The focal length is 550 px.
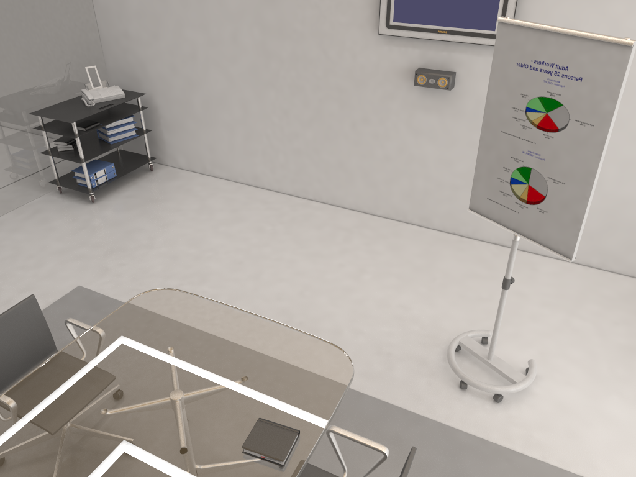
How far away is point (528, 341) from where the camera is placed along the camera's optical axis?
3763mm

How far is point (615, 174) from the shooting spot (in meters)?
4.09

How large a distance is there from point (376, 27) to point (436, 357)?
2.61 metres

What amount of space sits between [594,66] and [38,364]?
10.2 ft

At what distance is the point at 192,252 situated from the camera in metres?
4.73

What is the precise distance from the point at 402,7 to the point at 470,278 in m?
2.16

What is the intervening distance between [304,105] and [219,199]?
4.28ft

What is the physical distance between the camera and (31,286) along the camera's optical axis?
14.2 feet

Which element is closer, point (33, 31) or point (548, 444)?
point (548, 444)

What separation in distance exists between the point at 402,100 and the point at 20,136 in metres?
3.62

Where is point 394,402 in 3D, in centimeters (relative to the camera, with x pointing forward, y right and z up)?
(331, 46, -98)

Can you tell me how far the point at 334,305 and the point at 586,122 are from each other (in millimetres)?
2205

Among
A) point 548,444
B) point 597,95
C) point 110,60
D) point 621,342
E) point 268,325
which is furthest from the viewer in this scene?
point 110,60

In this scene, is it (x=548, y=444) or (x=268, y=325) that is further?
(x=548, y=444)

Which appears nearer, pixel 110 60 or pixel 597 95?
pixel 597 95

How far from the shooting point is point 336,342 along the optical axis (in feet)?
12.3

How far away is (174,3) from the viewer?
518 cm

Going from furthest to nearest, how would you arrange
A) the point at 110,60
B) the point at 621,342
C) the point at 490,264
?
the point at 110,60 → the point at 490,264 → the point at 621,342

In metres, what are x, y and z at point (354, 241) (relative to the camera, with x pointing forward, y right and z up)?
(4.87, 0.33, -0.02)

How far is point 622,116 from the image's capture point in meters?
3.89

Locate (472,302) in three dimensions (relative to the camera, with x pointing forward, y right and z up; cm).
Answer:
(412, 116, -48)

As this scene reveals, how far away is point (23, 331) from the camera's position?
2880mm

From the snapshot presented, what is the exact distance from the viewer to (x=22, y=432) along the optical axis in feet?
7.41
